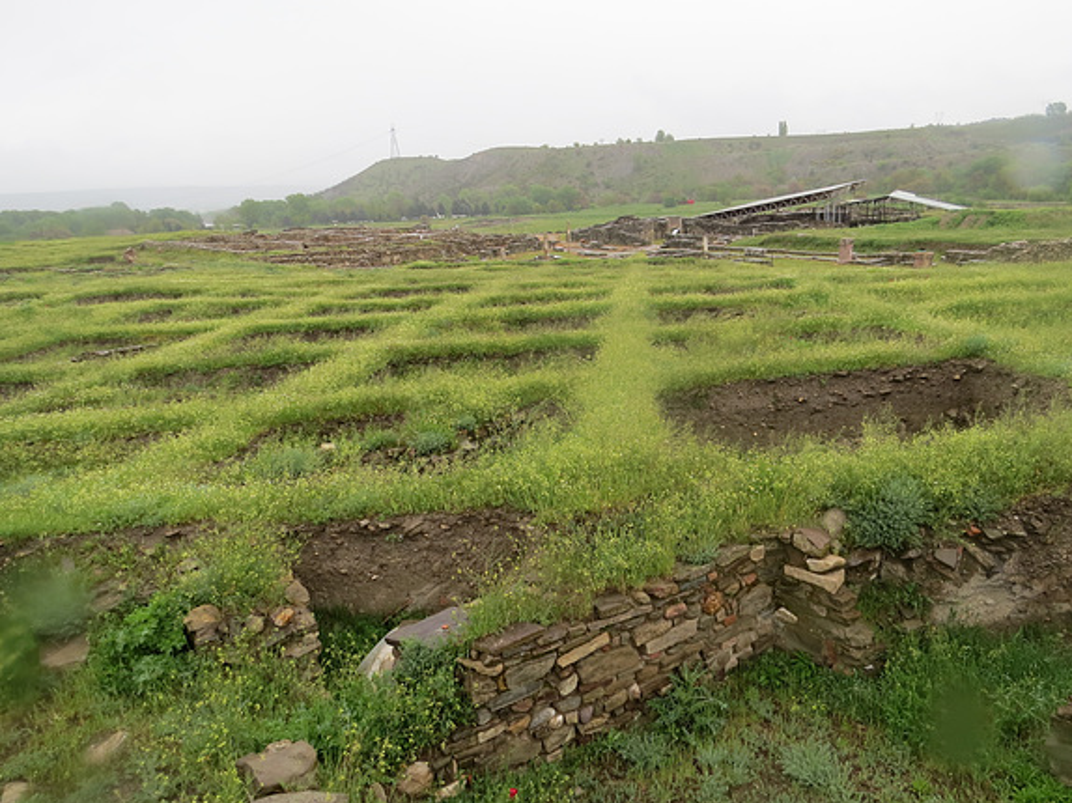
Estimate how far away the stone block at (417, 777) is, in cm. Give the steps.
Opposite edges: (397, 779), (434, 779)
Real span: about 27.5 cm
Span in the image = 434 - 397 = 37 px
Focal length: about 580 px
Depth = focal length * real span / span in the image = 580 * 27.5 / 37 = 431.1 cm
